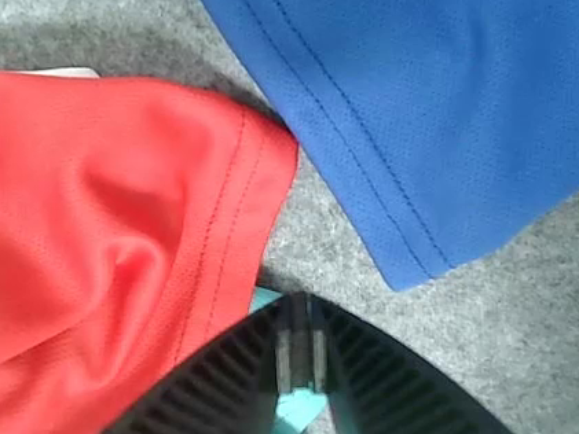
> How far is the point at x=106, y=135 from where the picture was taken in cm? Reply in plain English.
Approximately 16.0cm.
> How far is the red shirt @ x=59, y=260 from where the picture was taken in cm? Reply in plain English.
Approximately 16.7cm.
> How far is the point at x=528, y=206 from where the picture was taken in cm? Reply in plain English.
Approximately 18.0cm.
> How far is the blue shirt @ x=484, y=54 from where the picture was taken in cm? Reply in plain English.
Approximately 16.6cm.
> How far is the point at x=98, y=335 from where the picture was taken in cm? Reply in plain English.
Approximately 17.3cm.
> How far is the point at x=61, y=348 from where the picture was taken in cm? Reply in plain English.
Approximately 17.0cm.
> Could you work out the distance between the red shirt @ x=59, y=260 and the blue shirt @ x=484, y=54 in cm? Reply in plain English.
They're about 12.6cm apart.
